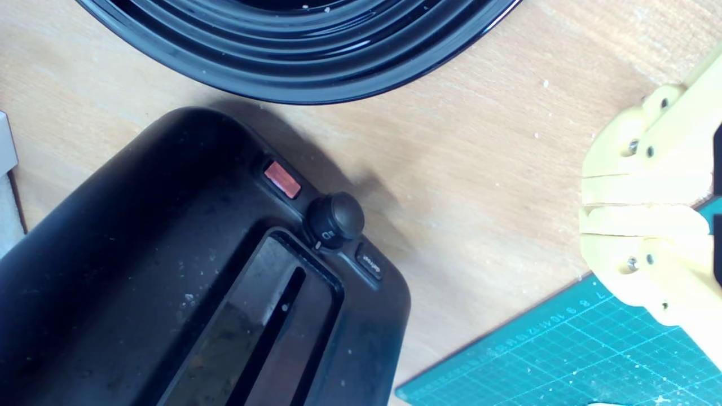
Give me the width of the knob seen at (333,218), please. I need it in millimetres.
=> 38 millimetres
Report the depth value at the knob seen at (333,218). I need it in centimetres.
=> 27.9 centimetres
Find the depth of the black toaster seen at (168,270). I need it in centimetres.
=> 21.4 centimetres
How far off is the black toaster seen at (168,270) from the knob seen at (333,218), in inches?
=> 4.2 inches
